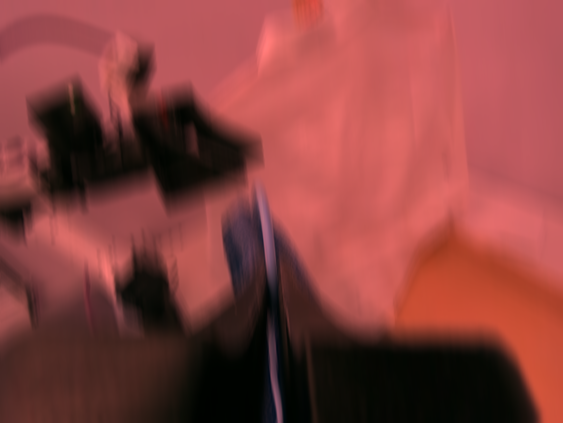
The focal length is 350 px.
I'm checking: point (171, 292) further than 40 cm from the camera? Yes.
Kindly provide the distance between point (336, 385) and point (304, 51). 46.3 cm.
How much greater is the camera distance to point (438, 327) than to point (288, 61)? 11.3 cm.
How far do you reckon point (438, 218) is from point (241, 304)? 61.3 cm.
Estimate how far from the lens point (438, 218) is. 62.7 cm.
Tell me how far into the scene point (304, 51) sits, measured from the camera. 43.7 cm.
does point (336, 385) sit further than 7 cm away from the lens No.
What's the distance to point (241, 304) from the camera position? 9.2 cm.
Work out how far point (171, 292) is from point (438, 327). 53.0 cm.
